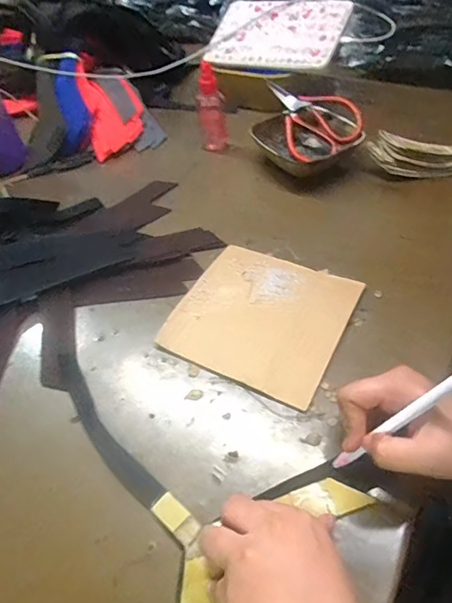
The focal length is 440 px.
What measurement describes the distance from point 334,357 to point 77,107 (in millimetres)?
531

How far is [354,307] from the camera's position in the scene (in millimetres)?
436

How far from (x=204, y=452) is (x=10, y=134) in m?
0.553

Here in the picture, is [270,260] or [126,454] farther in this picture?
[270,260]

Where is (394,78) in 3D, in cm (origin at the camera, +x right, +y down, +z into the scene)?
(31.2, -41.3, 81.3)

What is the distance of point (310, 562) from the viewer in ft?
0.747

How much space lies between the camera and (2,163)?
0.647 meters

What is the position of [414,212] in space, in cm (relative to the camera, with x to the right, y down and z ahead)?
(23.3, -11.1, 54.5)

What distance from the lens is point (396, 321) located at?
432 millimetres

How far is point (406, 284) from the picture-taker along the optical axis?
471mm

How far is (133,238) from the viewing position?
1.723ft

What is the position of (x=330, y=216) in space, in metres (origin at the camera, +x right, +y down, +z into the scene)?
(0.129, -0.105, 0.542)

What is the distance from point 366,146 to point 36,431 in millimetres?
516

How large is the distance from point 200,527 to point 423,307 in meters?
0.299

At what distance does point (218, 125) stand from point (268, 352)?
39.4 cm

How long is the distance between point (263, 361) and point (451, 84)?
68.9 cm

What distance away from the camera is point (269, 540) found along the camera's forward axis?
23.1cm

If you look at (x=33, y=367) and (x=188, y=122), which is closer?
(x=33, y=367)

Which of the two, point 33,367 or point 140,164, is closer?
point 33,367

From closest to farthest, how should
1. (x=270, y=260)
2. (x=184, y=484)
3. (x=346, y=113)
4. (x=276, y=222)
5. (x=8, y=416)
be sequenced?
(x=184, y=484) → (x=8, y=416) → (x=270, y=260) → (x=276, y=222) → (x=346, y=113)

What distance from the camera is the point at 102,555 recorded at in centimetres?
31.1

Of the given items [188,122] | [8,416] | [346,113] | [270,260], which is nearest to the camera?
[8,416]

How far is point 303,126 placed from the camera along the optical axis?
2.075 ft
